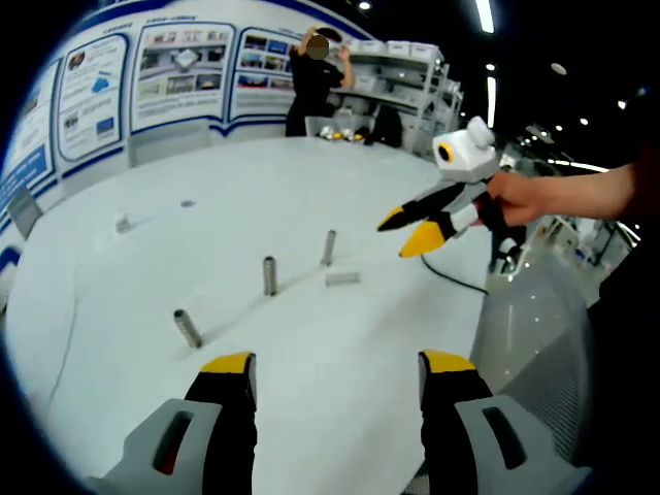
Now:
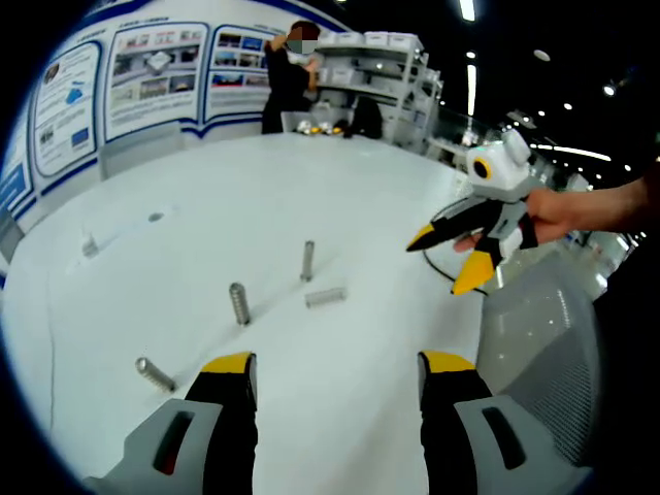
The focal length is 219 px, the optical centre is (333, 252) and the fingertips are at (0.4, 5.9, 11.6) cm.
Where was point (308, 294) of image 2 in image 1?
[328, 274]
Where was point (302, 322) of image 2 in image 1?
[321, 300]
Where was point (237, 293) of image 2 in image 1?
[270, 265]
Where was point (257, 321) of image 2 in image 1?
[282, 293]
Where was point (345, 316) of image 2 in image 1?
[359, 298]
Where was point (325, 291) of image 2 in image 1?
[342, 274]
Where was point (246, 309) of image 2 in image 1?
[275, 281]
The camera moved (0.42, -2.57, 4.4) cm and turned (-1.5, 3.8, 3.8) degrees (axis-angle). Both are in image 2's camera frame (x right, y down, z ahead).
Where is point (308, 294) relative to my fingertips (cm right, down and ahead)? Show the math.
Same point in image 1: (328, 274)
Lens distortion: small
Corrected for the turn = (328, 274) rotated by (1.5, -3.8, -3.8) degrees = (315, 269)
Disparity in y = 269 - 294 = -25 px
Pixels from centre = 269 - 252 = 17 px
Depth = (focal length · move down - pixels from centre · move ahead) / disparity = (219 · (-2.57) - 17 · 4.4) / (-25) = (-562.83 - 74.8) / (-25) = -637.63 / (-25) = 25.5 cm
Right of the camera = (x - centre x) · depth / focal length = (308 - 333) · 25.5 / 219 = -2.9 cm
Down from the camera = (y - centre y) · depth / focal length = (294 - 252) · 25.5 / 219 = 4.9 cm
From the fingertips = (right, down, depth) - fingertips = (-2.9, 4.9, 25.5) - (0.4, 5.9, 11.6) = (-3.3, -1.0, 13.9) cm
Between the fingers? no
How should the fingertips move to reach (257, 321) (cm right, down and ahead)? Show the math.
Same point in image 1: (282, 293)
Lens distortion: too large to triangulate
Depth by eye ≈ 22.9 cm
Right of the camera ≈ -8.7 cm
Down from the camera ≈ 7.8 cm
From the fingertips = (right, down, depth) - fingertips = (-8.7, 7.8, 22.9) - (0.4, 5.9, 11.6) = (-9.1, 1.9, 11.3) cm
Between the fingers? no
